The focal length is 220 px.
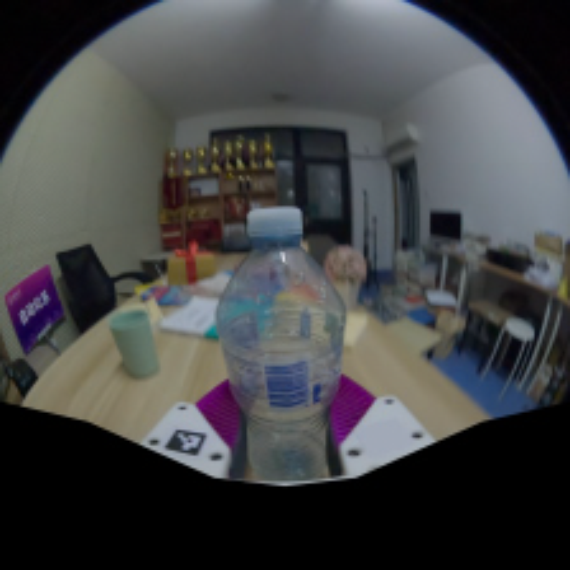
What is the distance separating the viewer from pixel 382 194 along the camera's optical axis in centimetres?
361.6

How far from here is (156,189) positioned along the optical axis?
106.10 inches

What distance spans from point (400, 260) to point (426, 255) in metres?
1.013

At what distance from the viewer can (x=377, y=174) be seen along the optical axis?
3.498m

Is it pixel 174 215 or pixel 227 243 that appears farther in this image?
pixel 174 215

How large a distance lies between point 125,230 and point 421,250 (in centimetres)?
351.8

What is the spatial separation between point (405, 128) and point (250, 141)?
2.412 metres

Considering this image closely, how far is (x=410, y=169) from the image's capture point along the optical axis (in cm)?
289.8

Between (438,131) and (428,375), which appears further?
(438,131)

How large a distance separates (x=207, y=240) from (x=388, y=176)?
341.6cm

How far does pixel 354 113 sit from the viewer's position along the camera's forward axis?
3005 millimetres

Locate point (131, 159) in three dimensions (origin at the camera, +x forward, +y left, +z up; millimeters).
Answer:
(1829, 1872, 1502)

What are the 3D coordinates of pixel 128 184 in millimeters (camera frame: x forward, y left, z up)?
(1927, 1878, 1180)

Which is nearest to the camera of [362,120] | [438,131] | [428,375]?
[428,375]

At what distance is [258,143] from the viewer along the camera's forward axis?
314.6cm

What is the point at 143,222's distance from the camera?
2444 millimetres

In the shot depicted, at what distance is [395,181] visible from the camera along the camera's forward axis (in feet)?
11.235

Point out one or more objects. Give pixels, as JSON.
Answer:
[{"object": "desk", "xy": [90, 388]}]
